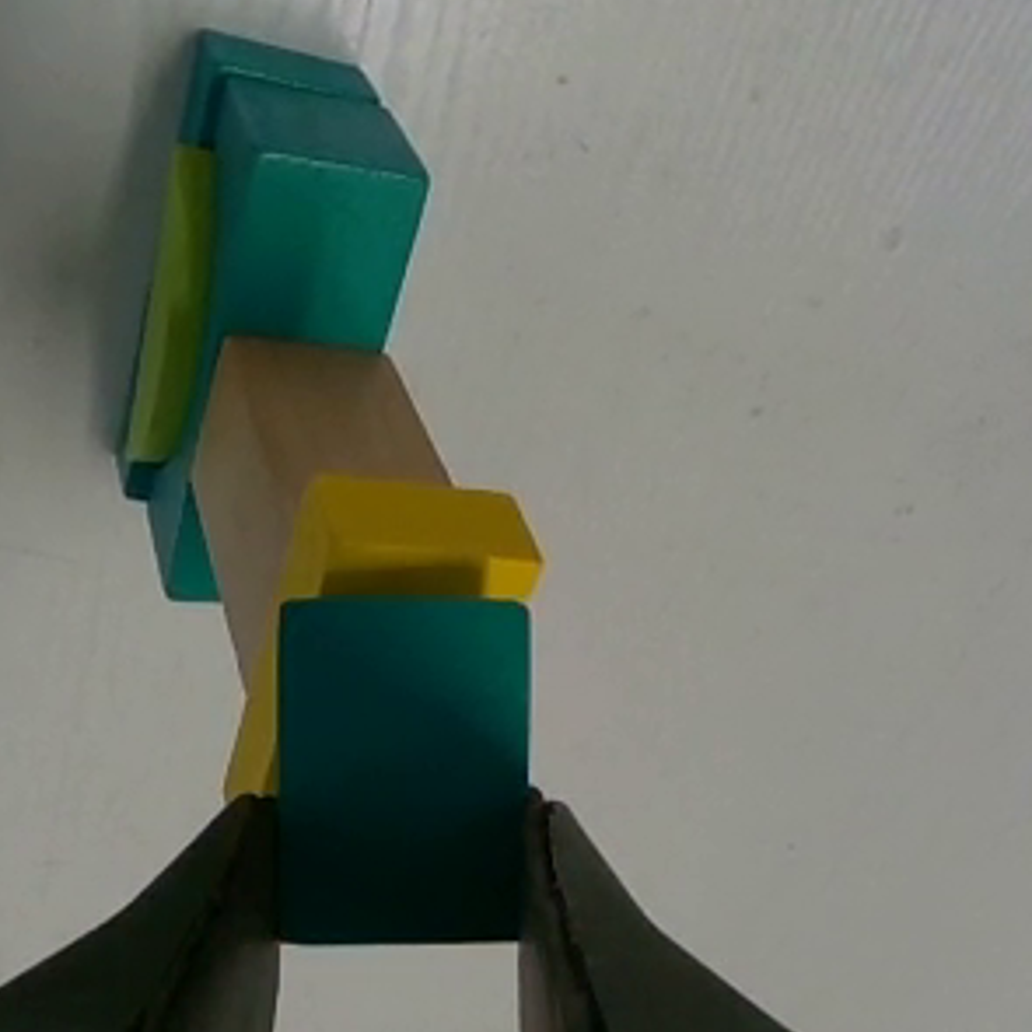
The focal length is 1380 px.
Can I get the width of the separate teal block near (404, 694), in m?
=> 0.026 metres
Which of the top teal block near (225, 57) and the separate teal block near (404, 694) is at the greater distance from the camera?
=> the top teal block
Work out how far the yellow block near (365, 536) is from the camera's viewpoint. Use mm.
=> 149 millimetres
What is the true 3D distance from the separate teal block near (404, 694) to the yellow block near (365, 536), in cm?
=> 1.8 centimetres
